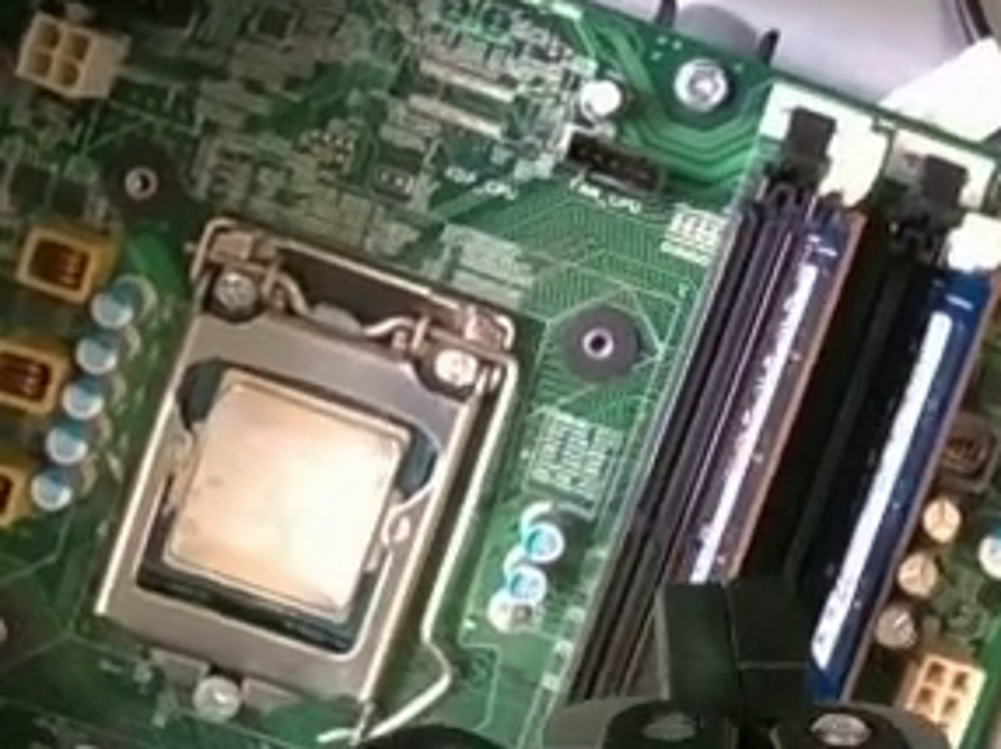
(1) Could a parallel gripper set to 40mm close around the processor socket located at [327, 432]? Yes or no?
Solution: no
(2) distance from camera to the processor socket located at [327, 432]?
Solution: 21.2cm
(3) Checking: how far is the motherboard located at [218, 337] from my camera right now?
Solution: 21.2cm
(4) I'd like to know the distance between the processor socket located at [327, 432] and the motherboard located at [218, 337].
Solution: 2.2cm
